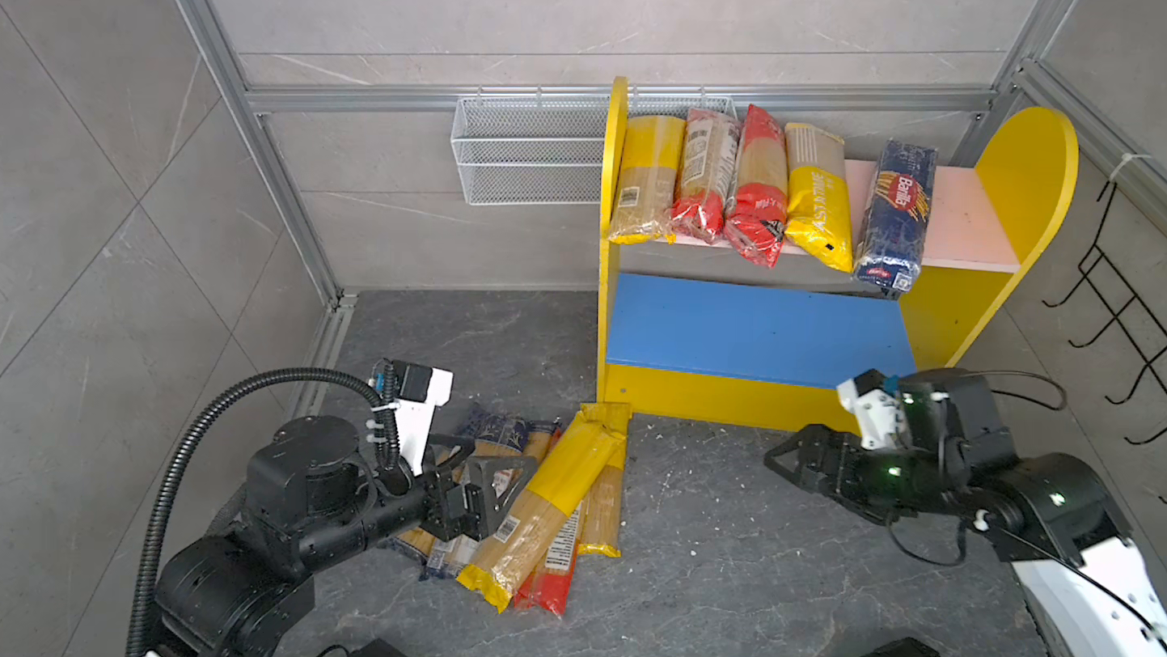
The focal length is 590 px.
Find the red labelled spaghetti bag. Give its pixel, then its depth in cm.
(705, 222), 68.6 cm
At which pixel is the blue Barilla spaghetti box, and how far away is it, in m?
(893, 247), 0.654 m
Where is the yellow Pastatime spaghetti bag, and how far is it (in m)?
(824, 229), 0.681 m
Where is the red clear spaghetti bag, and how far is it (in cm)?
(546, 589), 80.8 cm
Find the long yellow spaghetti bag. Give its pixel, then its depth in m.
(496, 567), 0.805 m
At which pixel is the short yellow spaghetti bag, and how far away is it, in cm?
(602, 514), 89.3 cm
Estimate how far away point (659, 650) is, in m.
0.800
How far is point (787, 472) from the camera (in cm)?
60.6
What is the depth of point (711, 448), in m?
1.000
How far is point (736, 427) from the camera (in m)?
1.018
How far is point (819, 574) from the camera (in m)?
0.867
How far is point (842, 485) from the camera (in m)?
0.565
